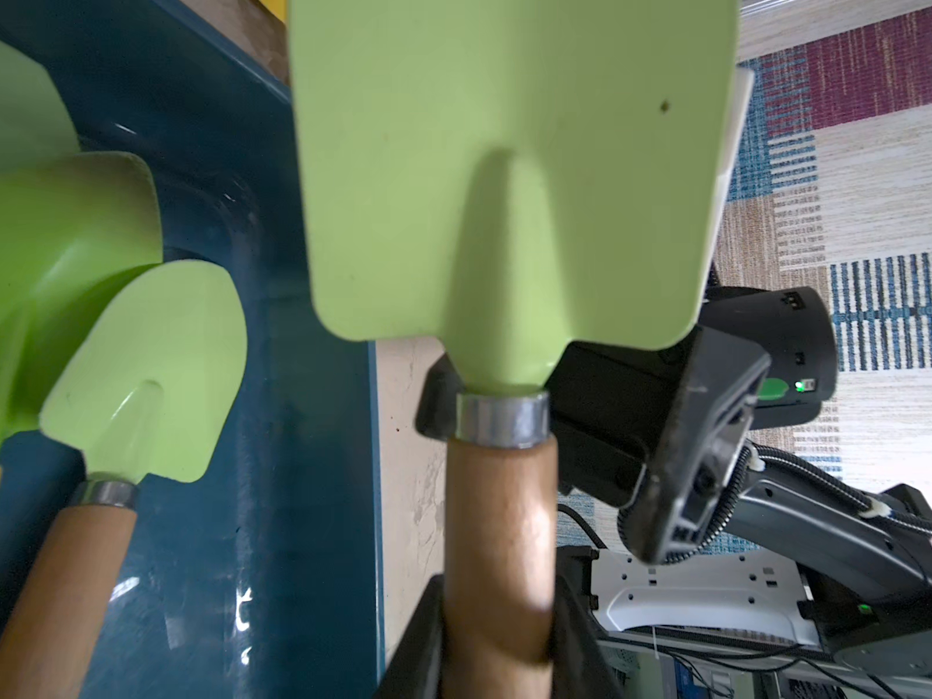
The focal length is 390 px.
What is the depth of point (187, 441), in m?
0.180
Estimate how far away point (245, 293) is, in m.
0.212
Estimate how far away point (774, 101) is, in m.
0.588
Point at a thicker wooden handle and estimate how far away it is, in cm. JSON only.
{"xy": [499, 554], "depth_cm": 6.9}
